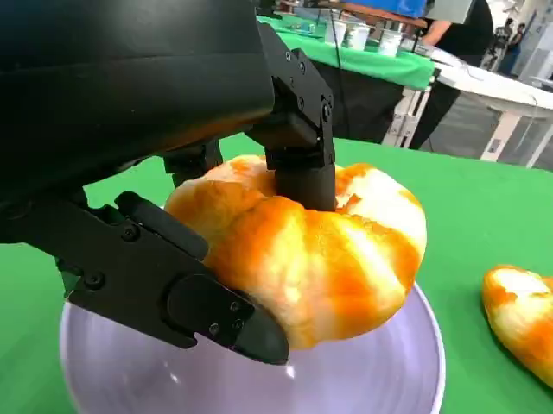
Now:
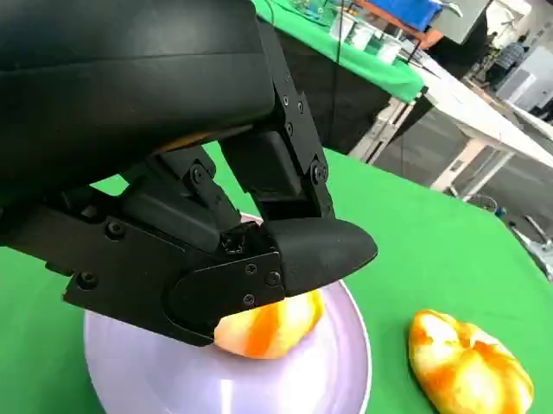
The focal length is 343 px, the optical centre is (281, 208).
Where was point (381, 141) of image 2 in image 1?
[405, 135]
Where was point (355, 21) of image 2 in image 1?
[348, 23]
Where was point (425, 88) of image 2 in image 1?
[437, 71]
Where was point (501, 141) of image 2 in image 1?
[538, 106]
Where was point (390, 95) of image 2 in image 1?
[403, 86]
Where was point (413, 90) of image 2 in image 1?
[425, 76]
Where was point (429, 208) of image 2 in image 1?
[471, 175]
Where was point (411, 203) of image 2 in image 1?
[450, 173]
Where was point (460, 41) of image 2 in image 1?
[463, 21]
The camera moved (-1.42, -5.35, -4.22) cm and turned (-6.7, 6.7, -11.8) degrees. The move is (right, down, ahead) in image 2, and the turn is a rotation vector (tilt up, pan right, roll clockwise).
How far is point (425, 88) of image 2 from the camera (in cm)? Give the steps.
Same point in image 1: (437, 71)
Lens distortion: small
Without the rotation = (437, 71) rotated by (6.7, -6.7, 11.8) degrees = (425, 62)
Shift in y = 62 − 88 = -26 px
Pixels from centre = 62 − 208 = -146 px
Depth = (focal length × move down − pixels from centre × move ahead) ÷ shift = (343 × (-5.35) − (-146) × (-4.22)) ÷ (-26) = (-1835.05 − 616.12) ÷ (-26) = -2451.17 ÷ (-26) = 94.3 cm
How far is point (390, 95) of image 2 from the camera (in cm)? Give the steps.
Same point in image 1: (403, 86)
Lens distortion: small
Without the rotation = (403, 86) rotated by (6.7, -6.7, 11.8) degrees = (390, 69)
Shift in y = 69 − 95 = -26 px
Pixels from centre = 69 − 208 = -139 px
Depth = (focal length × move down − pixels from centre × move ahead) ÷ shift = (343 × (-5.35) − (-139) × (-4.22)) ÷ (-26) = (-1835.05 − 586.58) ÷ (-26) = -2421.63 ÷ (-26) = 93.1 cm
